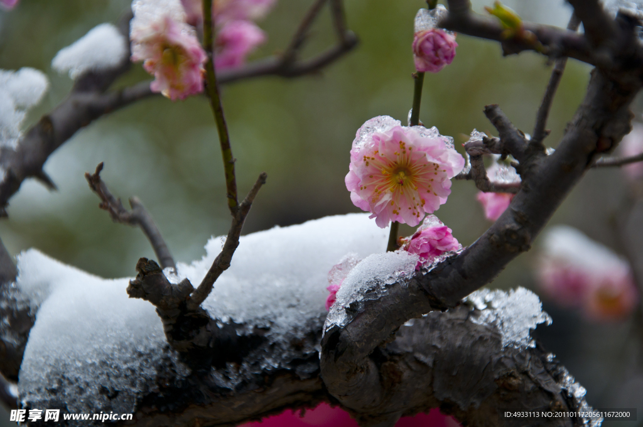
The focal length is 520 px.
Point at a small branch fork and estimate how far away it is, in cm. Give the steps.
Position in the image: (131, 216)
Opposite edges: (86, 172), (175, 267)
Span in the image = √((175 − 86)² + (267 − 172)²) = 130 px
Real span ≈ 3.4 cm
Depth = focal length × real span ÷ span in the image = 520 × 3.4 ÷ 130 = 13.6 cm
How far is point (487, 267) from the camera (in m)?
0.090
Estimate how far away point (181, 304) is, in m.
0.108
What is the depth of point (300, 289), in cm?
12.8
